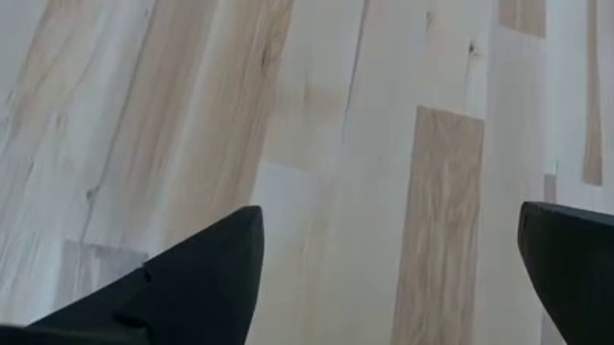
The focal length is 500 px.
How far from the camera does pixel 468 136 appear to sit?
30.7 cm

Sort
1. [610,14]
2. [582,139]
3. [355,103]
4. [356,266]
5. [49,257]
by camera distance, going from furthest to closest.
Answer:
1. [610,14]
2. [582,139]
3. [355,103]
4. [356,266]
5. [49,257]

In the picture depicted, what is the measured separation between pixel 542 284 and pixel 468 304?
0.201 metres

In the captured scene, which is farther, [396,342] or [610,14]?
[610,14]

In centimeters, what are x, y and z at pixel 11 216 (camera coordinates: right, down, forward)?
(-14.3, 2.1, 25.1)

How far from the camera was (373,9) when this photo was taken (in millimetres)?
318

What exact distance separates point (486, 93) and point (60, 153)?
0.835 feet

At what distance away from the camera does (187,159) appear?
0.273 metres

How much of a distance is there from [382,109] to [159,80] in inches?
5.17

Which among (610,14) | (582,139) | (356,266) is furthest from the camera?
(610,14)

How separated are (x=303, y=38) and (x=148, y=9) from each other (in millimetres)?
91

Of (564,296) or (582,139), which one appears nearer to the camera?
(564,296)

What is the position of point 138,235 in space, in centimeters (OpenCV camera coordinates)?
(-8.5, 3.2, 26.0)

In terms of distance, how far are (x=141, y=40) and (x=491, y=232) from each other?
0.769 feet

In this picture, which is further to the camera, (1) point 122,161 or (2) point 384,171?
(2) point 384,171

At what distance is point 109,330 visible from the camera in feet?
0.199

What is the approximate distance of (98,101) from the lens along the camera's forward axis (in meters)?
0.272

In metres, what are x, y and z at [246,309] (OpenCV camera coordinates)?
(-0.011, 0.026, 0.096)

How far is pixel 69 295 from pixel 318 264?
122mm

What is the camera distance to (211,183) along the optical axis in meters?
0.273

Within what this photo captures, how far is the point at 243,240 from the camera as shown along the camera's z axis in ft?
0.303

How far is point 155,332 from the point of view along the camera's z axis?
0.063m

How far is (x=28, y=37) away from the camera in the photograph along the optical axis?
0.273 metres
